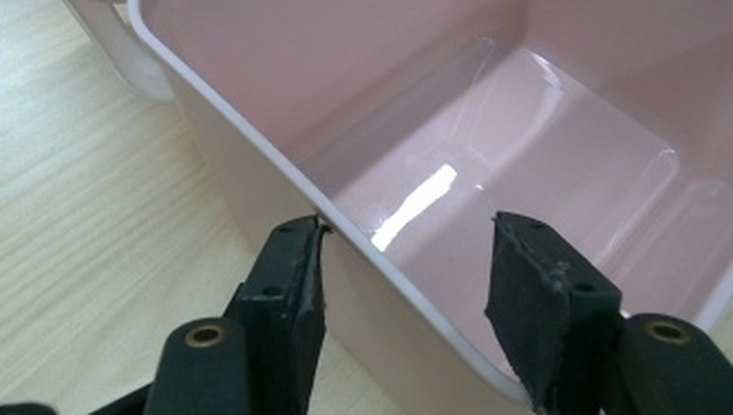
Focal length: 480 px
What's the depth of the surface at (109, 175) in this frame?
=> 24.7 cm.
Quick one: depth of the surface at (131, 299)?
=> 21.5 cm.
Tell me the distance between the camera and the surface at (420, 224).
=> 23.5 cm.
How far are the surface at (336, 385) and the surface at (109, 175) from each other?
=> 15.8 cm.
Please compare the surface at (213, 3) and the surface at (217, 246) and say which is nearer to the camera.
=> The surface at (213, 3).
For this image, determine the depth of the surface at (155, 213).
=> 23.7 cm.
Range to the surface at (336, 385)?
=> 19.9 cm.
